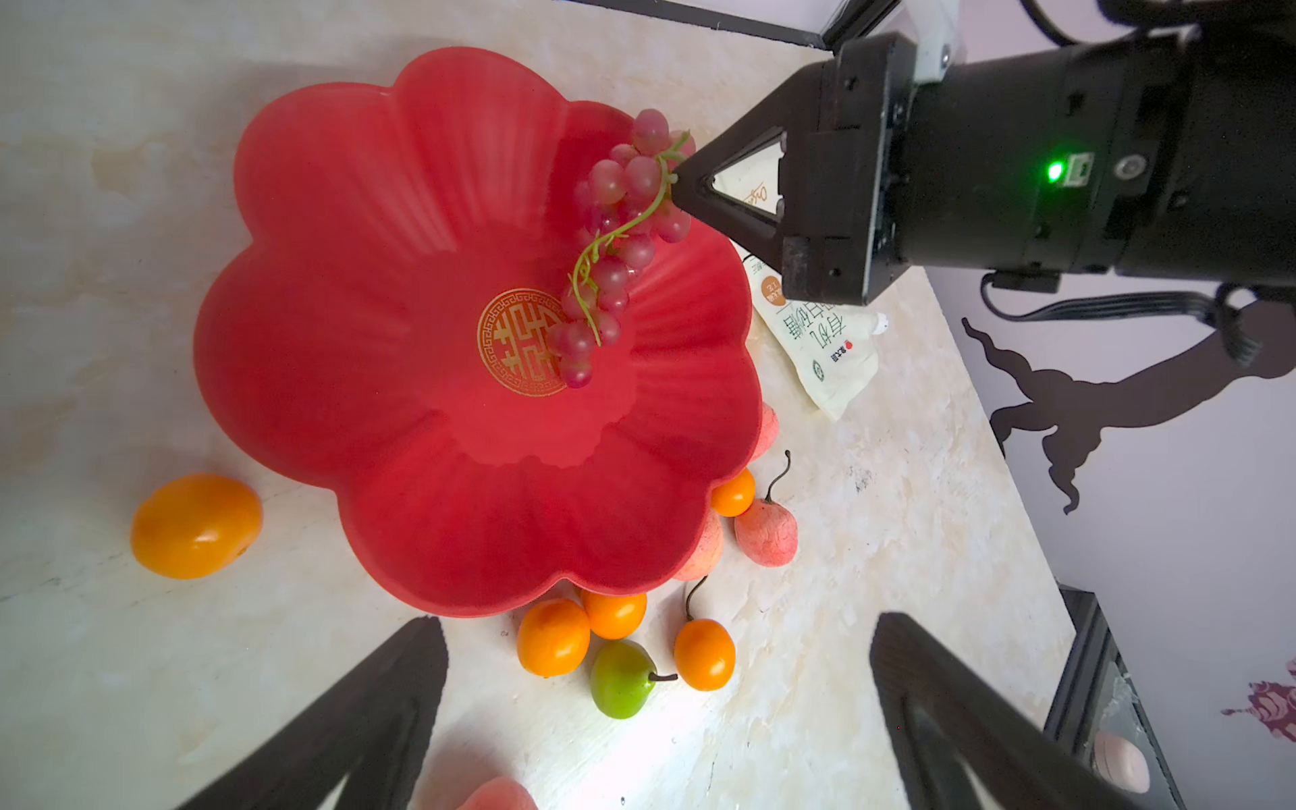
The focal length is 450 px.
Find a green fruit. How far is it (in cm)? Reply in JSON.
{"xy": [623, 679], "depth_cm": 21.3}
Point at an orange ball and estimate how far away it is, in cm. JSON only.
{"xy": [614, 614], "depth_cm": 21.8}
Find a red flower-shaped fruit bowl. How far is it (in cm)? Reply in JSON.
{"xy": [380, 381], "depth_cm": 20.9}
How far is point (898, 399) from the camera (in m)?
0.442
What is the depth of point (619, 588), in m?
0.195
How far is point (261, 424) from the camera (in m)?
0.153
